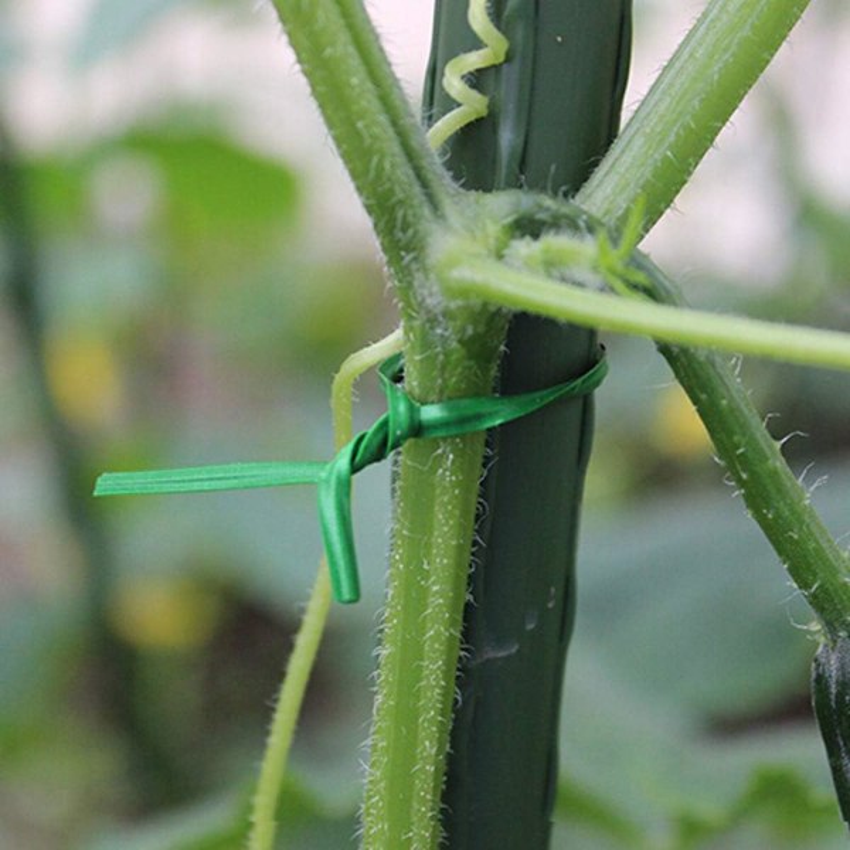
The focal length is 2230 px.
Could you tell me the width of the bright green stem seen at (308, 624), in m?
About 0.003 metres.

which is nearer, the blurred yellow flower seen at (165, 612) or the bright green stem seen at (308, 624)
Looks like the bright green stem.

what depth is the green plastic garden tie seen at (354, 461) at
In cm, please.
Close to 25.4 centimetres.

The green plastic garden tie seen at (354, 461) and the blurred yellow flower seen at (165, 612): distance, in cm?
About 39.9 centimetres apart.

